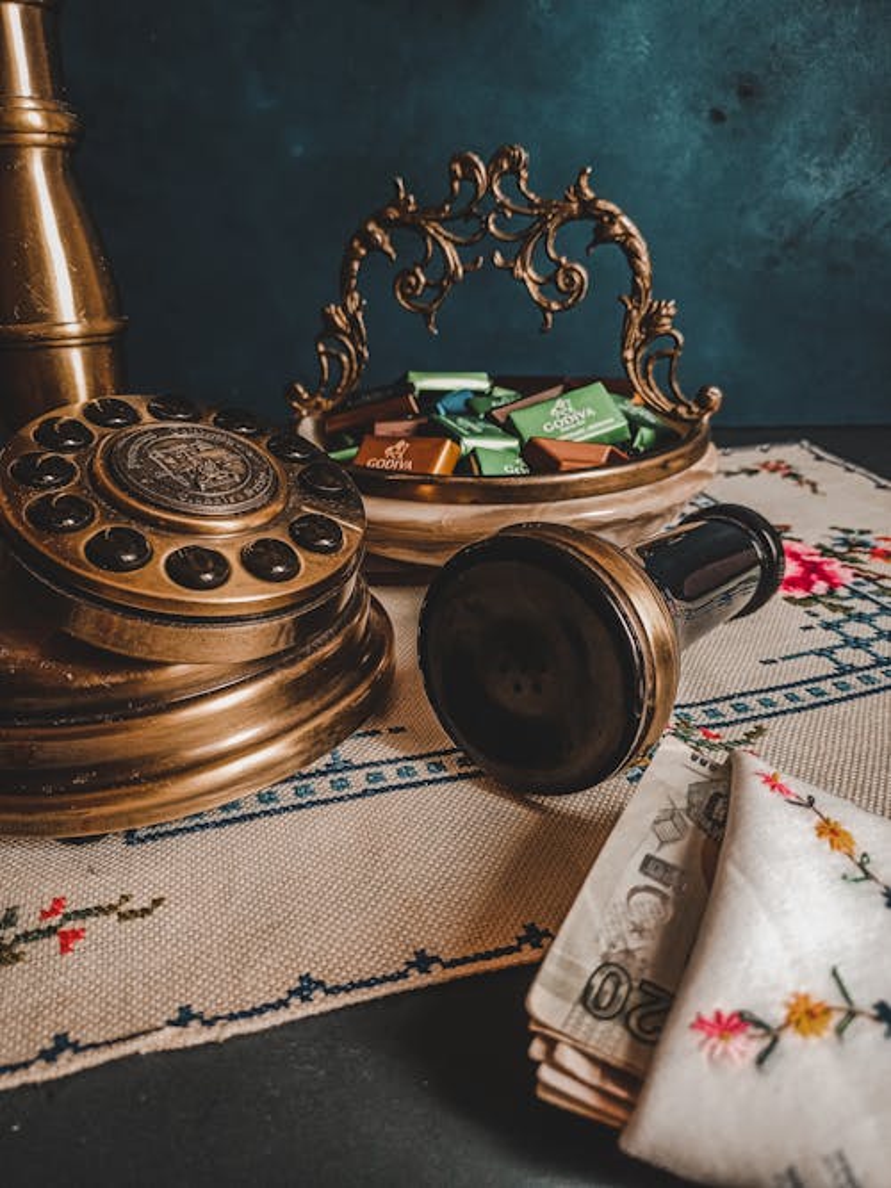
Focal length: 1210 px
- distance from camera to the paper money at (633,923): 338mm
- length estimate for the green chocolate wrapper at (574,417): 53mm
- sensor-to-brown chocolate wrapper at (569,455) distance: 517mm
